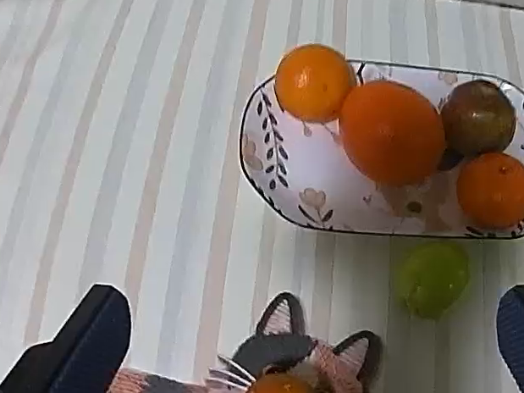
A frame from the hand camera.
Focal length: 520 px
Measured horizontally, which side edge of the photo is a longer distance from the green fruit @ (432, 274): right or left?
Left
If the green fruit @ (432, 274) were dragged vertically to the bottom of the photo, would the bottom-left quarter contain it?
No
